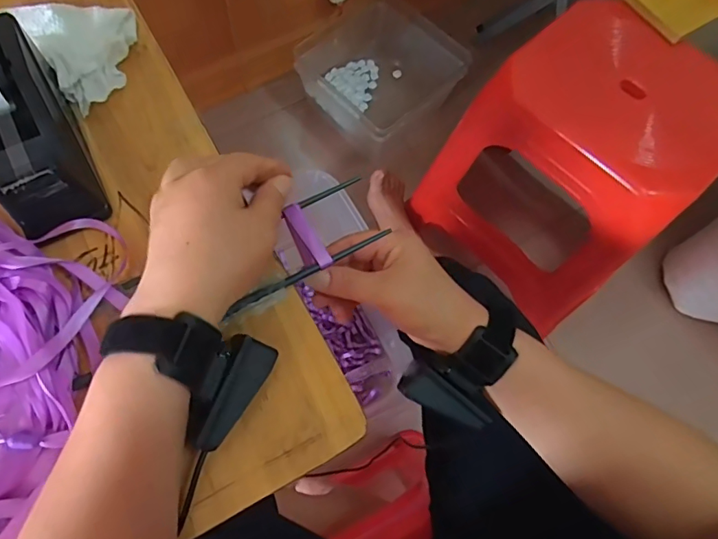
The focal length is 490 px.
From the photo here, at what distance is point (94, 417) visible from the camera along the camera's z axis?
239 mm

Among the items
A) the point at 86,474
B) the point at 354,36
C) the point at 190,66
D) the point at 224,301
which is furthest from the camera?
the point at 354,36

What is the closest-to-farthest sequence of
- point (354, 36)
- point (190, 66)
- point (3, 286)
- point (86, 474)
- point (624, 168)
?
point (86, 474), point (3, 286), point (624, 168), point (190, 66), point (354, 36)

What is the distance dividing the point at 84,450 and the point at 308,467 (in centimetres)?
13.2

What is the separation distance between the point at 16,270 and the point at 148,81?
0.620 feet

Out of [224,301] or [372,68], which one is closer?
[224,301]

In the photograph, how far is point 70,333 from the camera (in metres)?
0.296

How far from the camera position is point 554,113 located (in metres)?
0.729

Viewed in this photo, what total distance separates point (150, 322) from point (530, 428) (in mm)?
289

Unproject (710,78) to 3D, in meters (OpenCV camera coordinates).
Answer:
(0.480, -0.262, 0.727)

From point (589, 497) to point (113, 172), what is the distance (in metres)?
0.429

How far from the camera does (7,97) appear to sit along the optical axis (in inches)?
12.04

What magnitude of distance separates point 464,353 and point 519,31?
4.175 feet

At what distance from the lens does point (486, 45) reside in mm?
1403

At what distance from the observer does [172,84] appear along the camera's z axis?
39.8 cm

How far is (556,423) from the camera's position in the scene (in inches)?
14.58

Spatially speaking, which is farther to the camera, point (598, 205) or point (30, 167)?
point (598, 205)

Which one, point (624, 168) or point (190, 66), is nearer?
point (624, 168)

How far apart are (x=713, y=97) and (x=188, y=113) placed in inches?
28.28

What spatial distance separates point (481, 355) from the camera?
14.46 inches

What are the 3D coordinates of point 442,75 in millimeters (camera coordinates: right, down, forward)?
(198, -473, 1223)

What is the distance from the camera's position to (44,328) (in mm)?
295

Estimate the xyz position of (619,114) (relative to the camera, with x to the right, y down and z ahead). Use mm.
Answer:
(365, -219, 736)
